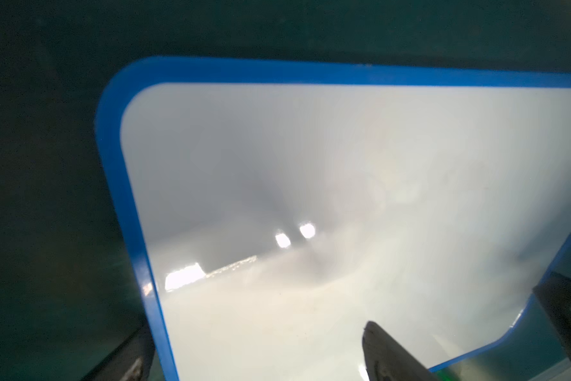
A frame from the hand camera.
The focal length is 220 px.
Input: How far does the arm still need to advance before the fingertips are even with the blue-edged whiteboard at (325,196)?
Output: 1.8 cm ahead.
Input: From the wrist camera, does the blue-edged whiteboard at (325,196) show up left or right of the gripper?
Output: Confirmed: right.
Input: The blue-edged whiteboard at (325,196) relative to the end effector axis, up/down, as seen from the wrist camera?
Output: Target offset 4.7 cm up.
